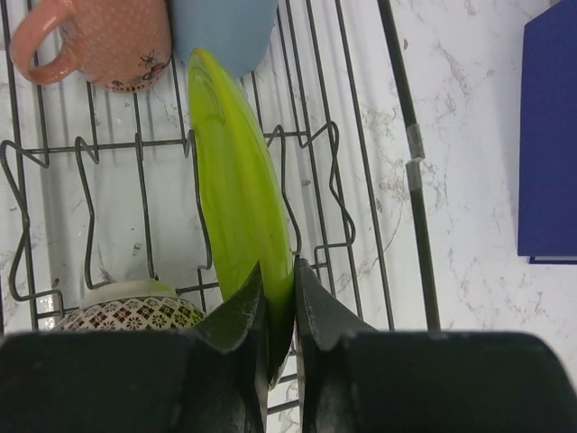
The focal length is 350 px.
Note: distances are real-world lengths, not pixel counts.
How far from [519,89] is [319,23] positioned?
0.252 metres

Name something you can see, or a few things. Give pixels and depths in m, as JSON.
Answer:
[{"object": "lime-green plate", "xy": [233, 189], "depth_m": 0.182}, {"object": "light-blue cup", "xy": [225, 29], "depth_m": 0.221}, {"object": "beige patterned bowl", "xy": [126, 311], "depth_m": 0.173}, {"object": "small pink mug", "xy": [103, 37], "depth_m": 0.197}]

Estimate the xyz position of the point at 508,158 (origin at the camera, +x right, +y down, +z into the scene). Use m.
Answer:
(0.247, -0.065, 0.388)

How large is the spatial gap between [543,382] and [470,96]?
41.9cm

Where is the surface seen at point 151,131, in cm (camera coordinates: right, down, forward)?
(-10.7, -6.8, 27.8)

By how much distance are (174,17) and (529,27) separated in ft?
1.355

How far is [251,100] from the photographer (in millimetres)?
305

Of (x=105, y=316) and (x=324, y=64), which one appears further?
(x=324, y=64)

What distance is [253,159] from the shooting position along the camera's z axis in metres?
0.114

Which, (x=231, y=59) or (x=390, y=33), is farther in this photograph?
(x=390, y=33)

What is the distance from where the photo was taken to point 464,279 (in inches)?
13.88

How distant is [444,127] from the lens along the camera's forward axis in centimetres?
36.6

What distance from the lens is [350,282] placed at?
1.033 ft

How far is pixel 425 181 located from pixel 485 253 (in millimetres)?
100

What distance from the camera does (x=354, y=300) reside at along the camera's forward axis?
31.4 centimetres

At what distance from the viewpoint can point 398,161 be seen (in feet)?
1.129

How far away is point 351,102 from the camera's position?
1.101ft

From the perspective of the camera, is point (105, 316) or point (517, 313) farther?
point (517, 313)
